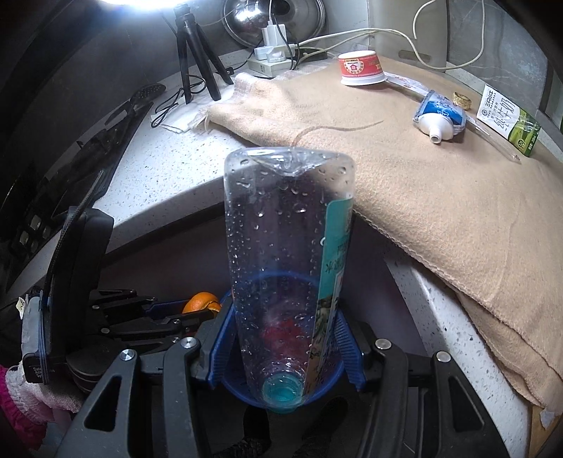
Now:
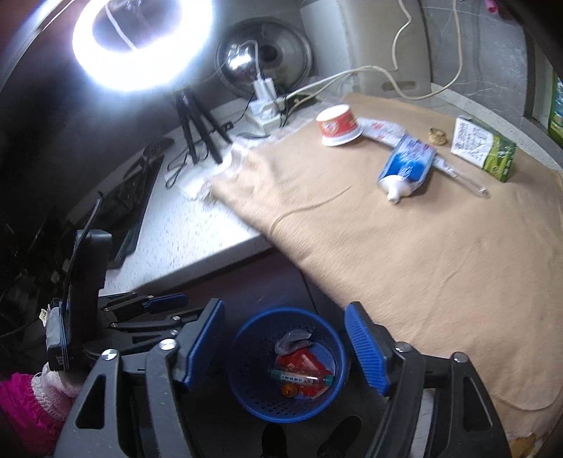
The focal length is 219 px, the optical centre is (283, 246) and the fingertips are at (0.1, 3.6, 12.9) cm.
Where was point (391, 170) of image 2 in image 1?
[428, 110]
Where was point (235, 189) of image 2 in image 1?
[240, 109]
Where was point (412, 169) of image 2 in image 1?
[451, 114]
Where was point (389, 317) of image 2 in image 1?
[471, 262]
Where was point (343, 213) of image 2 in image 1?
[382, 141]
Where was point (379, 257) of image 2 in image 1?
[439, 189]
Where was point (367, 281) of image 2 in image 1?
[438, 211]
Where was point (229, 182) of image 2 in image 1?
[231, 104]
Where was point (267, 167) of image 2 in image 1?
[281, 93]
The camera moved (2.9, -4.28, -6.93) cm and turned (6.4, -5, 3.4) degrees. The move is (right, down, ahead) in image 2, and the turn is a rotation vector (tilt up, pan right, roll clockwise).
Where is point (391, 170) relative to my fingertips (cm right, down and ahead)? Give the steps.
Match in image 1: (428, 110)
Lens distortion: too large to triangulate
Depth by eye ≈ 23.7 cm
Right of the camera ≈ 13.5 cm
Down from the camera ≈ -9.5 cm
Offset = (right, down, depth) - fingertips = (13.5, -9.5, 23.7) - (0.1, 3.6, 12.9) = (13.4, -13.1, 10.8) cm
Between the fingers? no
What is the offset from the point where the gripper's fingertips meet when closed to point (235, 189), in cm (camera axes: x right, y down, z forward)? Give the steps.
Match in image 1: (240, 109)
Lens distortion: too large to triangulate
Depth by eye ≈ 28.5 cm
Right of the camera ≈ -6.5 cm
Down from the camera ≈ -7.8 cm
Offset = (right, down, depth) - fingertips = (-6.5, -7.8, 28.5) - (0.1, 3.6, 12.9) = (-6.6, -11.4, 15.6) cm
Between the fingers? no
